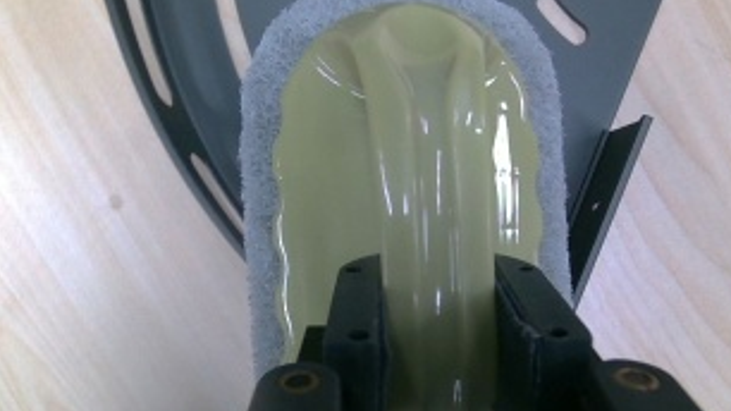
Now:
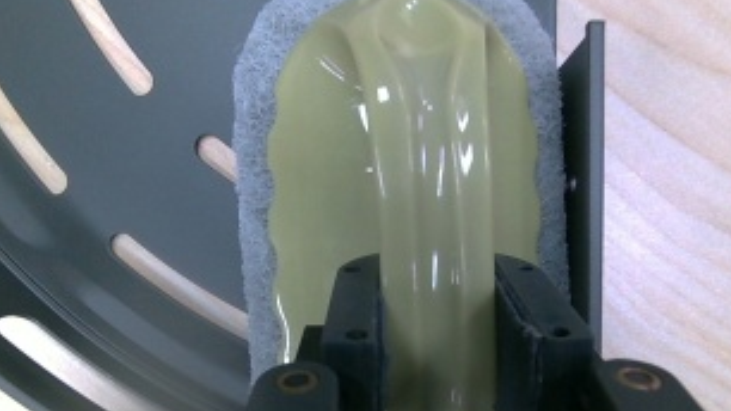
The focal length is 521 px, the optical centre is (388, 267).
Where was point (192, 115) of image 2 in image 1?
hidden
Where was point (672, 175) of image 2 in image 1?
[653, 228]
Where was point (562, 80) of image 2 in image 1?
[608, 143]
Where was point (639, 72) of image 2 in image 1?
[658, 155]
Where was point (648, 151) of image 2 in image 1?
[645, 207]
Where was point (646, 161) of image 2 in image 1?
[641, 212]
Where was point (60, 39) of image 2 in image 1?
out of view
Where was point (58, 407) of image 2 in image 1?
[227, 226]
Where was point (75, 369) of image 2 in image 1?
hidden
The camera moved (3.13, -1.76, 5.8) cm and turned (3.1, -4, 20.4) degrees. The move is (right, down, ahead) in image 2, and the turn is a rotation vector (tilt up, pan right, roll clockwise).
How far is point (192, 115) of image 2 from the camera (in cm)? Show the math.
In image 1: hidden, so can't triangulate
Estimated depth: about 15.3 cm
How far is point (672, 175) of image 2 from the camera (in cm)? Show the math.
In image 1: (653, 228)
Lens distortion: small
With the camera's turn undone = (653, 228) rotated by (-3.1, 4, -20.4) degrees = (671, 156)
Parallax in y = 156 - 175 = -19 px
Pixels from centre = 156 - 267 = -111 px
Depth = (focal length * move down - pixels from centre * move ahead) / parallax = (521 * (-1.76) - (-111) * 5.8) / (-19) = (-916.96 - (-643.8)) / (-19) = -273.16 / (-19) = 14.4 cm
